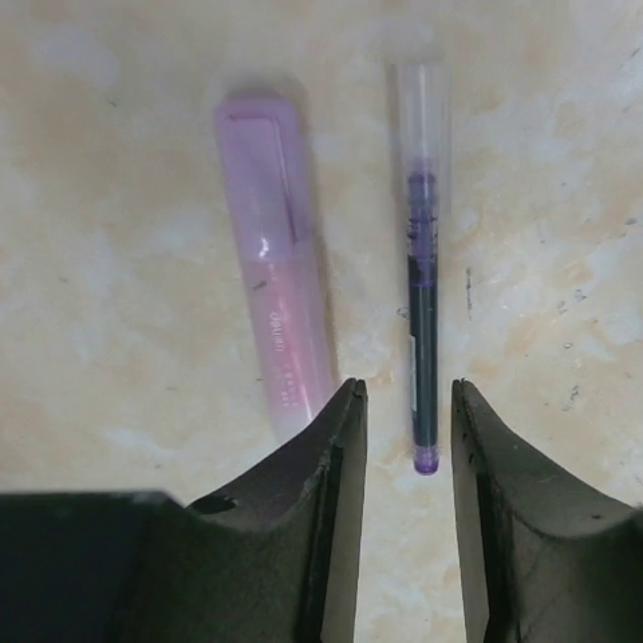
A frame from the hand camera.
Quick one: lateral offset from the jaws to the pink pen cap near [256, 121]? 4.2 cm left
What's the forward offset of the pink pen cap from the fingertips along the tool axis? around 6.1 cm
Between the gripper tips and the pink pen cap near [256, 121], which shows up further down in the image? the gripper tips
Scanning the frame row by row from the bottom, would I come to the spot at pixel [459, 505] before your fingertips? yes
